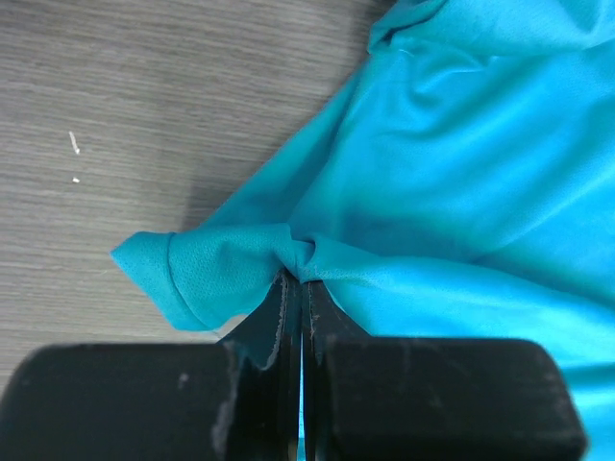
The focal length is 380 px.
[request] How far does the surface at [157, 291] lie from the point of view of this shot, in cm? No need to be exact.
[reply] 16
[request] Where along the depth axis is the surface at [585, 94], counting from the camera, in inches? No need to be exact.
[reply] 8
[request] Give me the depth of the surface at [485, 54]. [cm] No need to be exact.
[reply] 18
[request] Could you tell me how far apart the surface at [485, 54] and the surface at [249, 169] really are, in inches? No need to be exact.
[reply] 5
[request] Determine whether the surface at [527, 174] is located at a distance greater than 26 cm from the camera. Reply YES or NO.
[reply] NO
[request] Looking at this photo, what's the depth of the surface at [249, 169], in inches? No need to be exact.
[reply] 8
